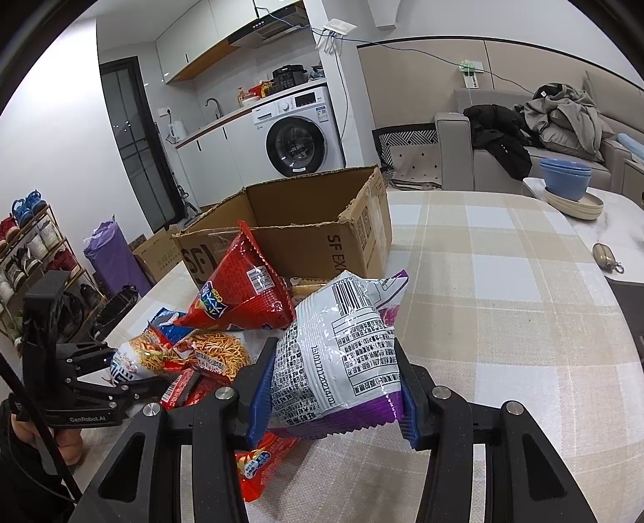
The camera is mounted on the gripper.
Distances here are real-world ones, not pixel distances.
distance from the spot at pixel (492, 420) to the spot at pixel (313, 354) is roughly 7 cm
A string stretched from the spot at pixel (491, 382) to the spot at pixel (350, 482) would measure 12 cm.
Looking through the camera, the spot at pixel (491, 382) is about 14 cm away.
